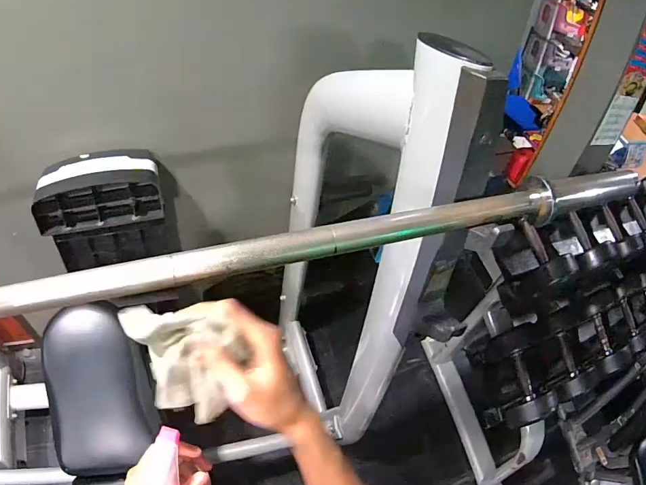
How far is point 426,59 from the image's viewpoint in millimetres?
440

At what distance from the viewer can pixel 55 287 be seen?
321mm

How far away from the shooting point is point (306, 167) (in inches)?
39.35

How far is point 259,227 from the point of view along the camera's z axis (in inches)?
47.99

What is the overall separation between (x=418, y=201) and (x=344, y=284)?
0.986 metres

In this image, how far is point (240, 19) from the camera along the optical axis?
0.787m

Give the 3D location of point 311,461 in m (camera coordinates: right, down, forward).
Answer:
(-0.003, 0.197, 0.342)

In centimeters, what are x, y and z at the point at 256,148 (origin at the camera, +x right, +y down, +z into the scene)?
(-15.5, -22.6, 97.6)

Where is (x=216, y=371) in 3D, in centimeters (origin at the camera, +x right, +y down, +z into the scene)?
(-8.1, 10.1, 30.7)

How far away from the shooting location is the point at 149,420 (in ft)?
2.616

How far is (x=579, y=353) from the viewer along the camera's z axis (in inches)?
44.79

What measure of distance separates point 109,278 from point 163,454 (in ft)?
0.534

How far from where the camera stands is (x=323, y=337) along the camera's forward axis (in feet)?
5.650

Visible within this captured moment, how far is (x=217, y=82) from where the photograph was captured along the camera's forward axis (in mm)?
835
